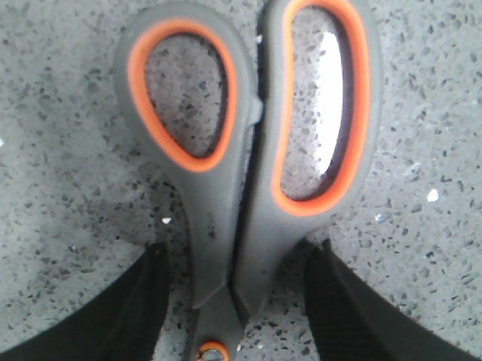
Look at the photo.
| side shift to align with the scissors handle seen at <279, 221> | 12 millimeters to the right |
